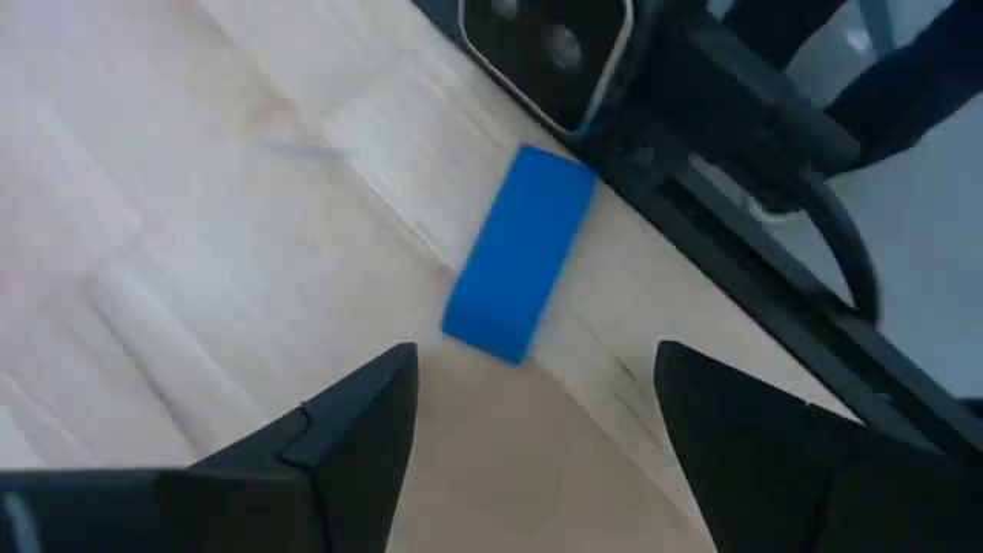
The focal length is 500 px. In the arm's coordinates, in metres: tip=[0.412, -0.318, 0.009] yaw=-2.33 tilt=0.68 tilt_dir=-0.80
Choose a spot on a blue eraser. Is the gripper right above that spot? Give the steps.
Blue eraser: pixel (519, 252)
Spot straight below the gripper: (540, 369)
Offset right in the image ≈ -0.004 m
Offset up in the image ≈ 0.026 m
Image right, in the arm's axes = (cos(yaw), sin(yaw)) = (cos(-2.33), sin(-2.33)) = (-0.688, -0.725)
Image up, in the arm's axes = (-sin(yaw), cos(yaw)) = (0.725, -0.688)
Move = offset right * image right + offset up * image up = -0.004 * (-0.688, -0.725) + 0.026 * (0.725, -0.688) = (0.022, -0.015) m
New position = tip + move = (0.412, -0.318) + (0.022, -0.015) = (0.434, -0.333) m
Distance to move = sqrt(0.022^2 + (-0.015)^2) = 0.027 m
Lined up (within 0.02 m)? 0.027 >= 0.02, so no
